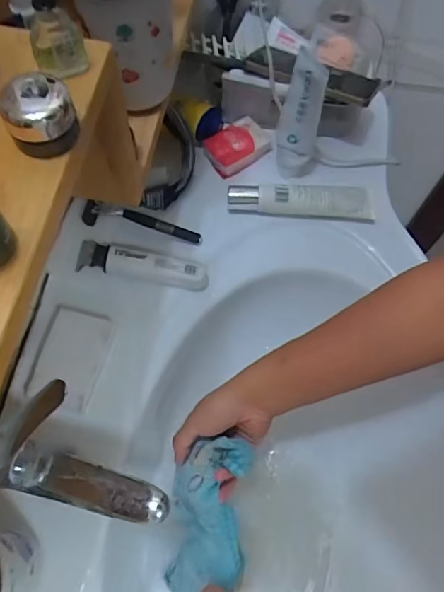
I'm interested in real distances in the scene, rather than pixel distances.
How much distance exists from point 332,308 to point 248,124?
0.264 meters

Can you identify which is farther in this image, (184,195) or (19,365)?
(184,195)

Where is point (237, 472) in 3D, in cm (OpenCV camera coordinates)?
(1.5, 16.9, 46.9)

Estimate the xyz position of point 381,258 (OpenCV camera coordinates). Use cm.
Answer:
(19.5, -4.6, 59.7)

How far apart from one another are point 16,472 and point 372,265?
44.3 centimetres

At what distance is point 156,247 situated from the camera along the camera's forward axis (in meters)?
0.587

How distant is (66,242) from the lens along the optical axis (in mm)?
561

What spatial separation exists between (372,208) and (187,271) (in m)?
0.243

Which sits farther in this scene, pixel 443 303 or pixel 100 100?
pixel 443 303

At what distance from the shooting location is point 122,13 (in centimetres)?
33.5

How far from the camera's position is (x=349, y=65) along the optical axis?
0.645m

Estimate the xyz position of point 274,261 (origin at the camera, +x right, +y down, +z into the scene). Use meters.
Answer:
(0.065, -0.043, 0.603)

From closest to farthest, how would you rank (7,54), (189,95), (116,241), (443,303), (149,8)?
(7,54) → (149,8) → (443,303) → (116,241) → (189,95)

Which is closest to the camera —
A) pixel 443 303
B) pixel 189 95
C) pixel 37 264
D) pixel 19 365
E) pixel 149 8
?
pixel 37 264

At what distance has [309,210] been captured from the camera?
59.1cm

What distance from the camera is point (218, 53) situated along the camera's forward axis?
62.9 centimetres

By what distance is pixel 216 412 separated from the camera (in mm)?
462

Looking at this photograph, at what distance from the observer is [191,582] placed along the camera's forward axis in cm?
51.8

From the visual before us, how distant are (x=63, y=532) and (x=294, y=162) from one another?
19.53 inches

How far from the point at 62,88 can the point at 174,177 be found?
1.187ft

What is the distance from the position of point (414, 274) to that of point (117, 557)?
43.0cm

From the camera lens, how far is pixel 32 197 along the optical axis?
0.790 ft
